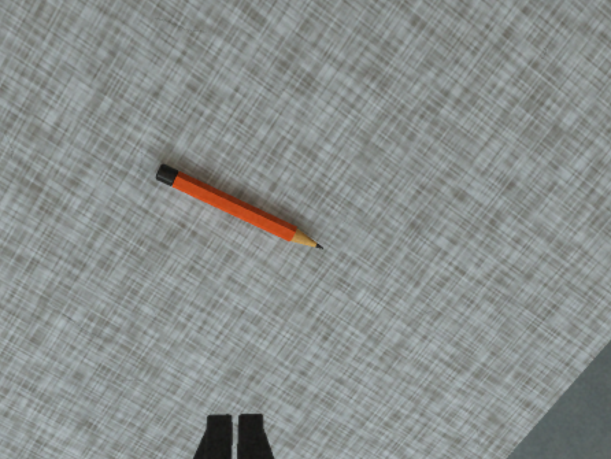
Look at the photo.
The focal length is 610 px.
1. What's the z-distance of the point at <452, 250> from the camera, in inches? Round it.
That's 16 in.
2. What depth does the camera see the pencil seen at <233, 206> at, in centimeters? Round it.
37 cm or so.
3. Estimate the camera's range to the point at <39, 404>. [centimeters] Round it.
I'd estimate 40 cm.
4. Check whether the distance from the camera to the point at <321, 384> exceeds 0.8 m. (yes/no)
No.
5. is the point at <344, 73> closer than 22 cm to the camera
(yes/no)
No.
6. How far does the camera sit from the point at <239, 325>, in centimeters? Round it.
Its depth is about 40 cm.
